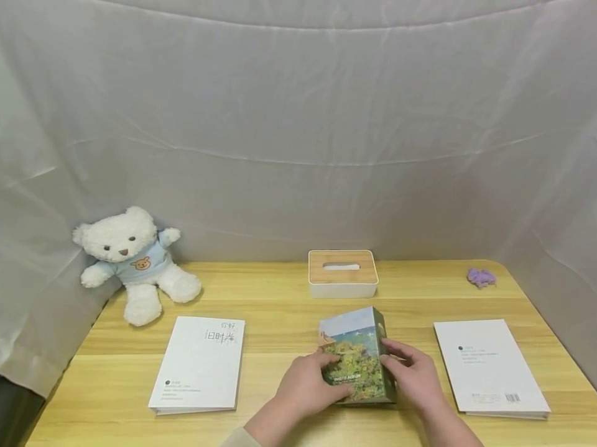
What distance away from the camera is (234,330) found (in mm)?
636

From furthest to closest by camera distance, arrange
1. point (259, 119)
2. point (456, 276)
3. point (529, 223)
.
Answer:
point (456, 276)
point (529, 223)
point (259, 119)

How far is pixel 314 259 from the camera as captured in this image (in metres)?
0.75

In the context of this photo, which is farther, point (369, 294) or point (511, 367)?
point (369, 294)

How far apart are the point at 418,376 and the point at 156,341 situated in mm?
522

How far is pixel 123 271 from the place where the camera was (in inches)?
27.02

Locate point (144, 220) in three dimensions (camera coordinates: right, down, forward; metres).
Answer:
(-0.349, -0.009, 0.687)

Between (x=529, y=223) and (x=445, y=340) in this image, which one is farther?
(x=529, y=223)

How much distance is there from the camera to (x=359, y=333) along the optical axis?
0.58 meters

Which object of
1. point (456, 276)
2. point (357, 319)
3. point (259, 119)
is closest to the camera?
point (259, 119)

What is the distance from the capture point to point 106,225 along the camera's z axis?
65.4cm

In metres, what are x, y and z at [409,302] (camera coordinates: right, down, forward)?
(0.270, 0.210, 0.706)

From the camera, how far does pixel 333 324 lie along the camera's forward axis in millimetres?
622

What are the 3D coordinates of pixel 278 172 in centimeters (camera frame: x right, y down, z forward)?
(-3.9, -11.2, 58.3)

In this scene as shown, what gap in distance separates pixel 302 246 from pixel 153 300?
0.37 m

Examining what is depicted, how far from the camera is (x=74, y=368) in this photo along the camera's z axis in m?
0.60

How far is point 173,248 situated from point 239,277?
193mm

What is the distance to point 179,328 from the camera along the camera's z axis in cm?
61.4

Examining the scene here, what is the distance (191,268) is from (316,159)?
0.49 meters

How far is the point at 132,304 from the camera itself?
64.9 centimetres

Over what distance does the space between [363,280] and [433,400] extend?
30.3 centimetres

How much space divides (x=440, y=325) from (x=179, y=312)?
595 millimetres

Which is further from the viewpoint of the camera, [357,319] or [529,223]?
[529,223]
